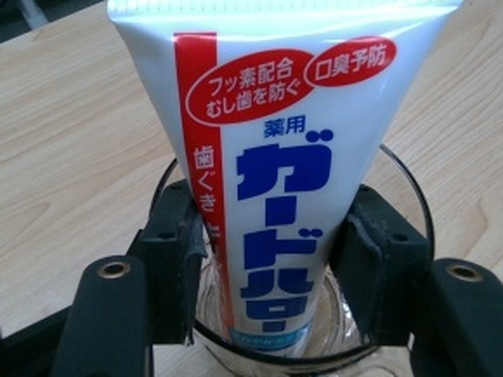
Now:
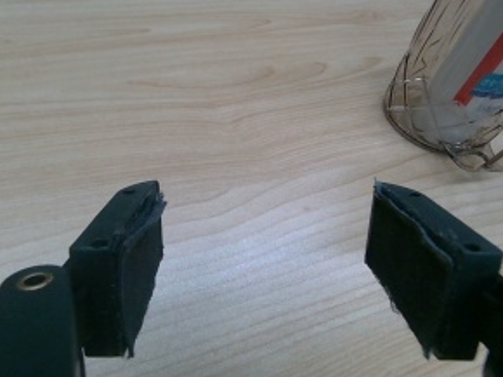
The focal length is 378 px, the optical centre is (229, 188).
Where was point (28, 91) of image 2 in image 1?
out of view
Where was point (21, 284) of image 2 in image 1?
on the gripper
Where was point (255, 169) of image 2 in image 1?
out of view
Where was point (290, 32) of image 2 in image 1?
[76, 214]
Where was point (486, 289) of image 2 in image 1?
on the gripper
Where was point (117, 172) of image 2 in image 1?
out of view
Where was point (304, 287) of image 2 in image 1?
out of view
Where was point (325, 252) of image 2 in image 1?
out of view
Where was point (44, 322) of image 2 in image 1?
on the gripper
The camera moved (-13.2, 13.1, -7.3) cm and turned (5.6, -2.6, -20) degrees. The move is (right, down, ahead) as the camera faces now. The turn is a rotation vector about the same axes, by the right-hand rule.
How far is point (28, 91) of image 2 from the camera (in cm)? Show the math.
Same point in image 1: out of view, so can't triangulate
Depth ≈ 21.9 cm
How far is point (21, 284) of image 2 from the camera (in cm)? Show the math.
Same point in image 1: it moves with the camera, so can't triangulate
Depth ≈ 6.5 cm
